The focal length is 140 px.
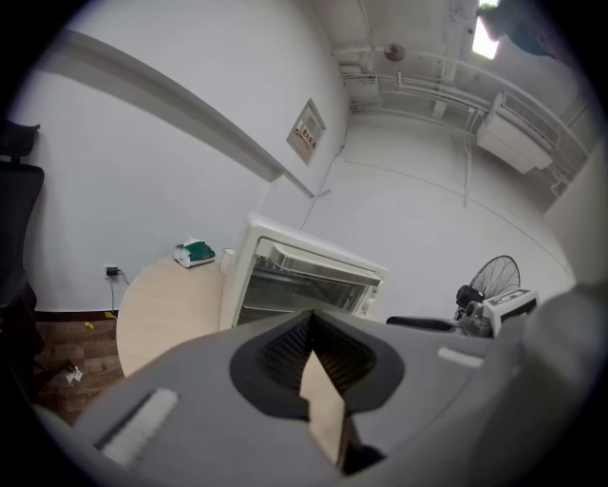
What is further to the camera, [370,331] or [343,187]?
[343,187]

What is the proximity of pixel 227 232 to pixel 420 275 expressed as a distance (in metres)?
1.949

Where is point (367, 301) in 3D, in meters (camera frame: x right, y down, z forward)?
(0.181, 0.175, 0.391)

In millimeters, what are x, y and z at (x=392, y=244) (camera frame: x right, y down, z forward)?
(960, 27, 1448)

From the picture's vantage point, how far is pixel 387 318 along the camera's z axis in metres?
1.384

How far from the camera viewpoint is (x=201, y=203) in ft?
2.695

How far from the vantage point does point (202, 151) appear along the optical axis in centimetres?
68.7

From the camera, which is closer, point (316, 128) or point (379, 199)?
point (316, 128)

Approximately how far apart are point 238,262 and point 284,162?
3.847 feet

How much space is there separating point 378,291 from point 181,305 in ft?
1.801

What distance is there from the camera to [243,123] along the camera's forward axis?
2.287 feet

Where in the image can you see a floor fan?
(494, 285)

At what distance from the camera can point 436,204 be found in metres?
1.282

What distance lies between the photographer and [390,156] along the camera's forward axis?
1532 mm

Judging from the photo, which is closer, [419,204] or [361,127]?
[419,204]

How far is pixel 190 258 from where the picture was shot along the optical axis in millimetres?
427

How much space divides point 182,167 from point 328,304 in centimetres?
104.9

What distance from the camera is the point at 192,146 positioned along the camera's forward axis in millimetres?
618
